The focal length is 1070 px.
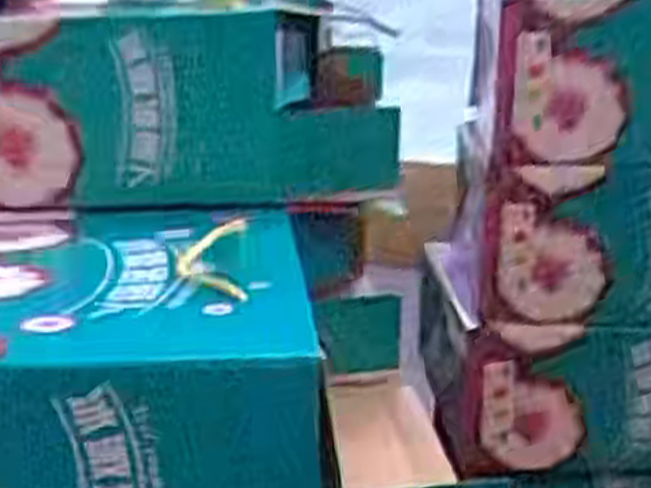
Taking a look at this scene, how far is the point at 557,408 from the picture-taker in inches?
40.19

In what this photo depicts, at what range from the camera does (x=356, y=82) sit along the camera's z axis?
3.562 feet

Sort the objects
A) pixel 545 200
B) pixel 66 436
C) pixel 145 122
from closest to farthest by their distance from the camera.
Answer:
pixel 66 436
pixel 145 122
pixel 545 200

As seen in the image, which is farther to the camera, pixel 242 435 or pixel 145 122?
pixel 145 122

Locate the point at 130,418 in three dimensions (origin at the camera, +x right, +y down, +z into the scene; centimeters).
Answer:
(-9.0, 8.0, 48.4)

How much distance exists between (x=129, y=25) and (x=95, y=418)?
0.413m

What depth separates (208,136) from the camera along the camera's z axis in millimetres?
836

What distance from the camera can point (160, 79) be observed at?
0.806 metres

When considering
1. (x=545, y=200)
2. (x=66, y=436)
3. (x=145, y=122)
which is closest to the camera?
(x=66, y=436)

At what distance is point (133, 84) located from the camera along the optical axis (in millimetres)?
806

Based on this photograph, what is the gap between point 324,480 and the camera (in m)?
0.502

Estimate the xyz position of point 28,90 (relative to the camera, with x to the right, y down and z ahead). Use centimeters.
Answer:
(-22.8, -11.7, 82.0)

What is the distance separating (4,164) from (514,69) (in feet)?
1.454

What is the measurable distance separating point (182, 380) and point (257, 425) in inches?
1.61

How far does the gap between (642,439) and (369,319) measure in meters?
0.332

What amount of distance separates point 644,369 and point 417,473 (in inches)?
8.99

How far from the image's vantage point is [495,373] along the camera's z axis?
1.012 m

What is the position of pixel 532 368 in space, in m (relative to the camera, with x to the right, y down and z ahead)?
(0.191, 0.117, 1.014)

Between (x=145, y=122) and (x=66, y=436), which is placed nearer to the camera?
(x=66, y=436)

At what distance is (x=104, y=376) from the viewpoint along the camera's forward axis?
1.563 ft

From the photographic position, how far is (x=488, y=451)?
102.1cm

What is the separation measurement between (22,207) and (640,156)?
1.743 feet
